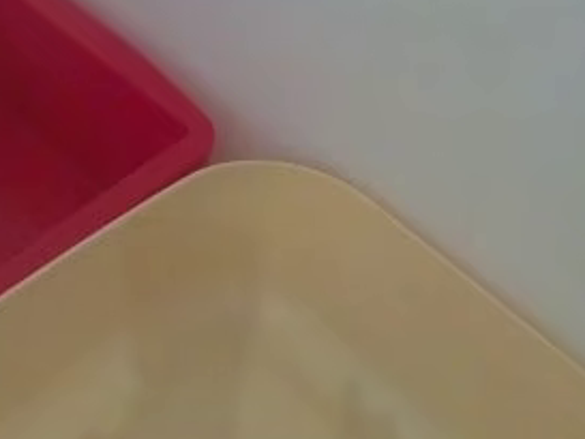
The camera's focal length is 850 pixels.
The spot at x=427, y=88 and the spot at x=121, y=148 differ in depth, and the closer of them is the spot at x=427, y=88.
The spot at x=530, y=86 and the spot at x=174, y=345 differ in depth, and the closer of them is the spot at x=530, y=86.
The spot at x=442, y=114 and the spot at x=223, y=275 differ in depth, and the closer of them is the spot at x=442, y=114.
The image puts the spot at x=526, y=277 at a depth of 0.300 meters.
The actual distance between the spot at x=174, y=345 and the spot at x=121, y=148 is close to 0.081 meters.
Measured point to point, the spot at x=442, y=114 and the spot at x=530, y=86 are 0.035 meters apart.
